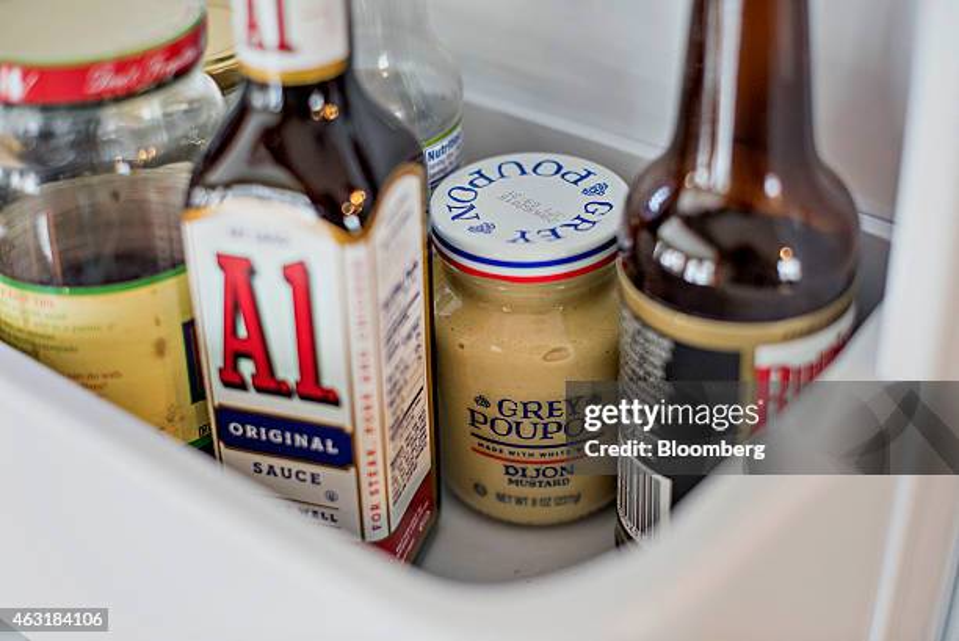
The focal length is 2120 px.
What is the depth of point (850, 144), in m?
0.666
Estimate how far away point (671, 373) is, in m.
0.593
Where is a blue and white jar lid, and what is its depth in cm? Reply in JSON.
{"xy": [528, 218], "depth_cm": 66.0}
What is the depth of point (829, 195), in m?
0.593
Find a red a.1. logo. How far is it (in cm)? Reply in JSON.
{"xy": [257, 337], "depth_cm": 58.8}
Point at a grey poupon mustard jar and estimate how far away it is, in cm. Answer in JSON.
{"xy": [525, 329], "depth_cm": 64.7}
